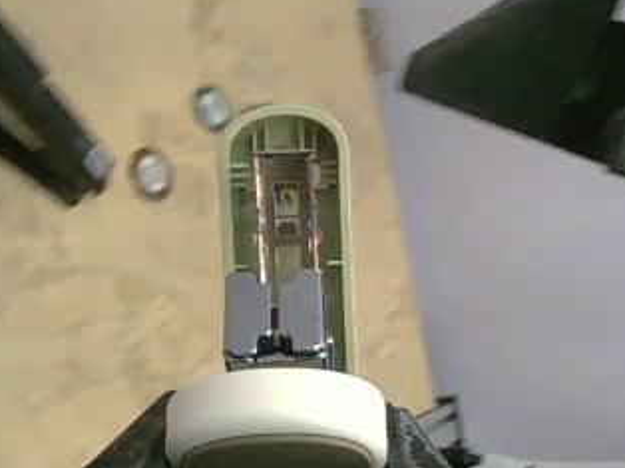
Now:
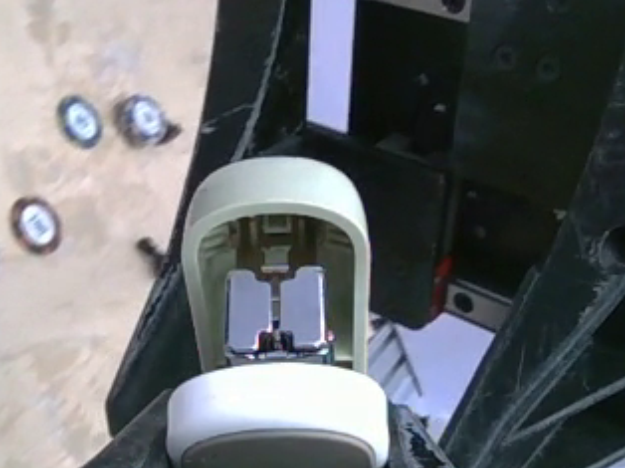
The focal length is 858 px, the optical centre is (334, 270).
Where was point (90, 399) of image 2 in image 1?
[156, 339]
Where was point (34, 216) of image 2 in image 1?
[151, 165]
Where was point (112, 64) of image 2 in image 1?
[252, 75]
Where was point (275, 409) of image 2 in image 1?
moved
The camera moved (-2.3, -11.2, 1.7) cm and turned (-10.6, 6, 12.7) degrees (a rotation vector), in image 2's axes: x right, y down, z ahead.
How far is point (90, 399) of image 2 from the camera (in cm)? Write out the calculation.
Match in image 1: (156, 339)
Lens distortion: small
Without the rotation = (156, 339) rotated by (10.6, -6, -12.7) degrees = (63, 229)
Shift in y = 229 - 399 = -170 px
Pixels from centre = 229 - 270 = -41 px
Depth = (focal length · move down - pixels from centre · move ahead) / shift = (858 · (-11.2) - (-41) · 1.7) / (-170) = (-9609.6 - (-69.7)) / (-170) = -9539.9 / (-170) = 56.1 cm
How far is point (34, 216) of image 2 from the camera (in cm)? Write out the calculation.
Match in image 1: (151, 165)
Lens distortion: small
Without the rotation = (151, 165) rotated by (10.6, -6, -12.7) degrees = (8, 51)
Shift in y = 51 - 216 = -165 px
Pixels from centre = 51 - 270 = -219 px
Depth = (focal length · move down - pixels from centre · move ahead) / shift = (858 · (-11.2) - (-219) · 1.7) / (-165) = (-9609.6 - (-372.3)) / (-165) = -9237.3 / (-165) = 56.0 cm
